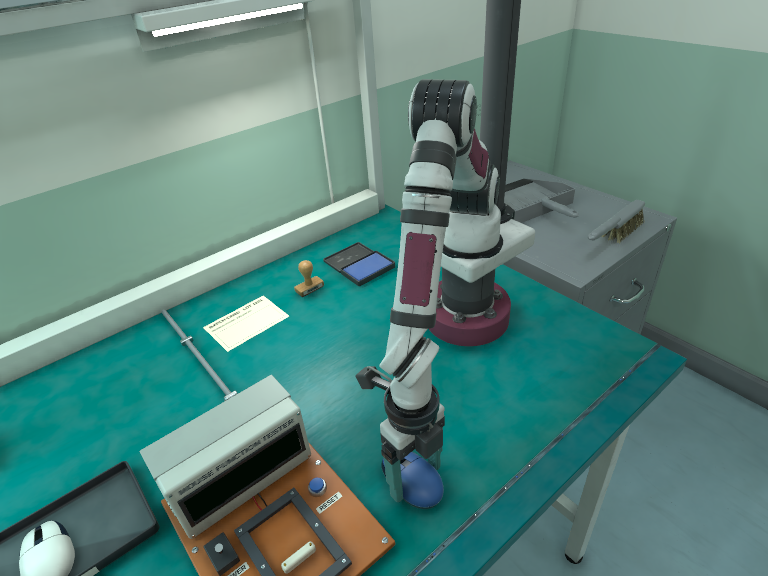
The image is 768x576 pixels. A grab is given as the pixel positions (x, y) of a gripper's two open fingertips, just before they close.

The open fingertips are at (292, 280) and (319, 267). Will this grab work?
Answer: Yes

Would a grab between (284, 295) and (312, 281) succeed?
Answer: No

